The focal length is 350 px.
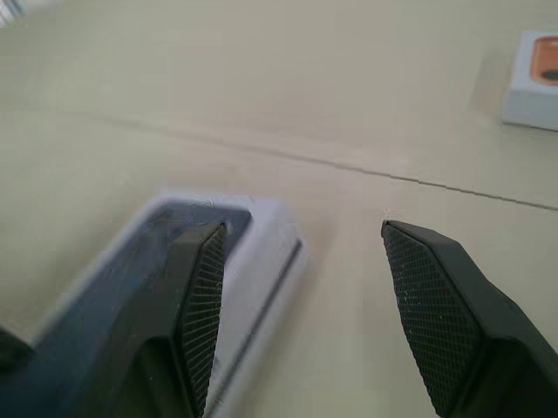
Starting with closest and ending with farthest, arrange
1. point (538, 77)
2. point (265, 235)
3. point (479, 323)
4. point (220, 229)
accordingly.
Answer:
point (479, 323), point (220, 229), point (265, 235), point (538, 77)

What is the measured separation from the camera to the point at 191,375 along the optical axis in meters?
0.064

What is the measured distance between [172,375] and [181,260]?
2.2cm

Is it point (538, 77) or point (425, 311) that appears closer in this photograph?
point (425, 311)

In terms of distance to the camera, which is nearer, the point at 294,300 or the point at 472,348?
the point at 472,348

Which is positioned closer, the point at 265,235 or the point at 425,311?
the point at 425,311

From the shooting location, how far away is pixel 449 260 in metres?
0.071

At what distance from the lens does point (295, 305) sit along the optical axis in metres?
0.176

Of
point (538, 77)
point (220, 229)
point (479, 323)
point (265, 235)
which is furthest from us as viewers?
point (538, 77)

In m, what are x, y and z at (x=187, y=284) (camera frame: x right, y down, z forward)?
(-0.017, 0.014, 0.066)

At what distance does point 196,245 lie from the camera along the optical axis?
76mm

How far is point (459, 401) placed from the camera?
0.063 meters

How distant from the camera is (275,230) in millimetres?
165

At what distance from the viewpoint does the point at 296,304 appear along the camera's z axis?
0.177 m

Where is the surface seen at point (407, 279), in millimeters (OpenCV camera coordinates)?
(33, 18, 85)

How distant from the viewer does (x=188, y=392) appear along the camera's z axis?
2.54 inches

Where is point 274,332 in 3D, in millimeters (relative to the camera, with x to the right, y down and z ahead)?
(0, 60, 168)

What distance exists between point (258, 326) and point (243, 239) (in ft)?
0.134

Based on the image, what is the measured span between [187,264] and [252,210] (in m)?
0.101

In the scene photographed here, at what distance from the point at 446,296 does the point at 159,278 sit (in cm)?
5.6

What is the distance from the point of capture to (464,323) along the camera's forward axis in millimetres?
61

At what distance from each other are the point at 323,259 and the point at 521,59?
0.219 m
